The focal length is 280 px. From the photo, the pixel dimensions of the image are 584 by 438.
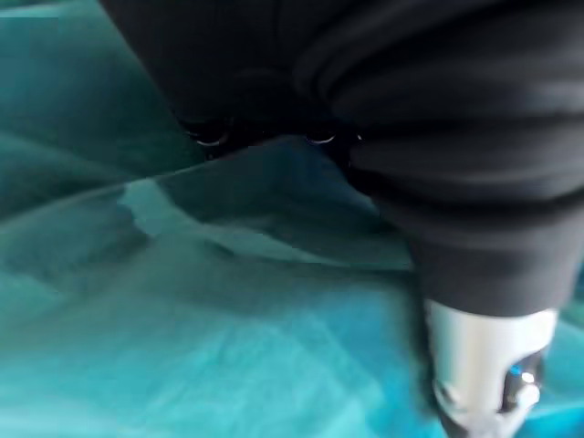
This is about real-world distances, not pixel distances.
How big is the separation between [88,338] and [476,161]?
11.9cm

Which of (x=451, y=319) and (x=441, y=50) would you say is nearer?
(x=441, y=50)

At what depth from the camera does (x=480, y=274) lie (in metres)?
0.064

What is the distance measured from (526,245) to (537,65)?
1.25 inches

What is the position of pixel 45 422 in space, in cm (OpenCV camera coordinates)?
(-7.0, 5.2, 7.7)

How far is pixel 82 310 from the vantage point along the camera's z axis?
0.319 feet

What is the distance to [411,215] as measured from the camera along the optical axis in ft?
0.218

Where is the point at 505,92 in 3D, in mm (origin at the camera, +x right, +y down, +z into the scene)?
(34, -23, 46)

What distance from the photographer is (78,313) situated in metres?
0.097

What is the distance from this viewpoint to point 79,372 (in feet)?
0.286

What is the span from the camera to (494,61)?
0.145 ft

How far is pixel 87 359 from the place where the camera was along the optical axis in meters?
0.090

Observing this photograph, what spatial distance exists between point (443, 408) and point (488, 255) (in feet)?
0.188

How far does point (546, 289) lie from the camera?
0.062 m

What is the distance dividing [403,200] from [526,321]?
41mm

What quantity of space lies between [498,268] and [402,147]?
3.3 centimetres

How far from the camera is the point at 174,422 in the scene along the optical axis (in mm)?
81

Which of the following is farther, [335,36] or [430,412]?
[430,412]

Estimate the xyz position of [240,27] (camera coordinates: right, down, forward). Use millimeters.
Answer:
(-15, -53, 73)

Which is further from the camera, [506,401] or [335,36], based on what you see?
[506,401]

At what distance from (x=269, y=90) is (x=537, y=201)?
0.253 feet
